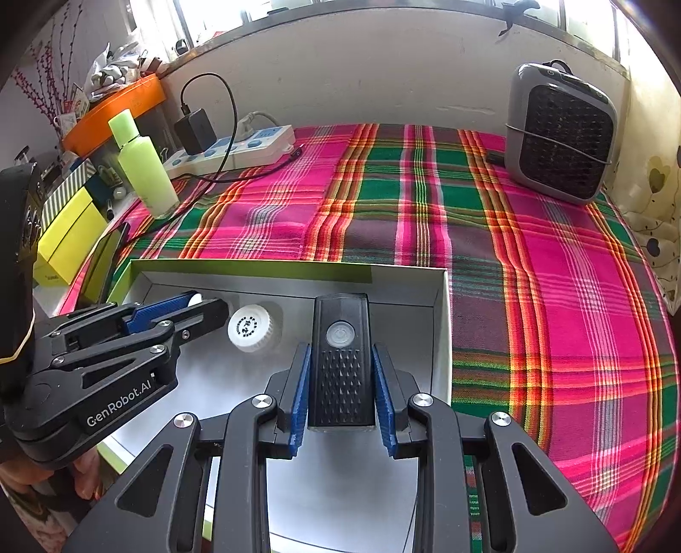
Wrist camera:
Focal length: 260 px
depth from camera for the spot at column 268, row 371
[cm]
It's 13.9 cm away.

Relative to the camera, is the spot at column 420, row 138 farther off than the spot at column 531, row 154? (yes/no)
Yes

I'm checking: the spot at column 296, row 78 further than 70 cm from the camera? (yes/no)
No

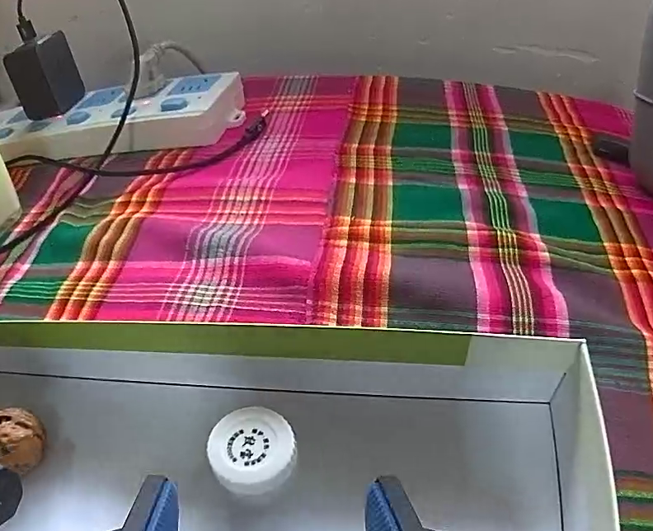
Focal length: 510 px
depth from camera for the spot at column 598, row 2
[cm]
It's 38.1 cm away.

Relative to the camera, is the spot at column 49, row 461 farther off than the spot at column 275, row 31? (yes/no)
No

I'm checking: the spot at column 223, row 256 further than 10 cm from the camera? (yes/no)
Yes

